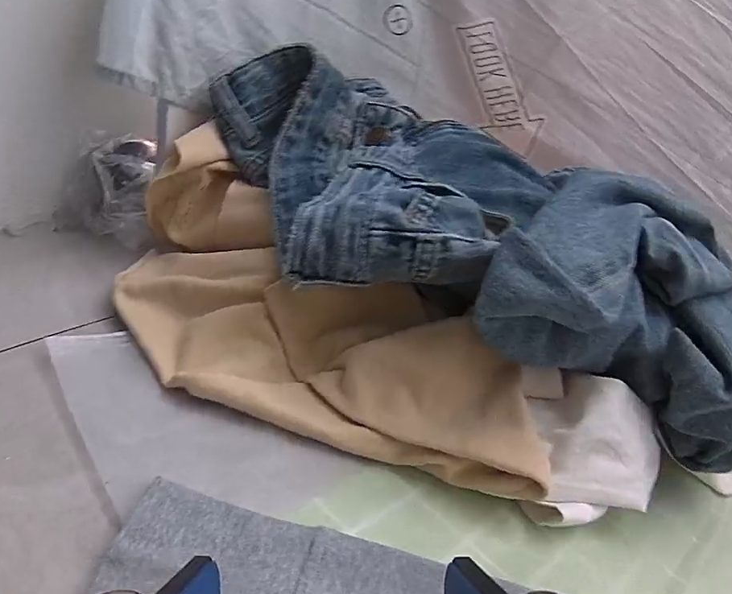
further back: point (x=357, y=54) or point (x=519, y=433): point (x=357, y=54)
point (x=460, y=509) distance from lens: 29.7 cm
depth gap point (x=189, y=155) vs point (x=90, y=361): 6.4 cm
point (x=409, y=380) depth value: 32.3 cm
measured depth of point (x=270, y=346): 34.6 cm
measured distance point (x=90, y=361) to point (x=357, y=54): 34.4 cm
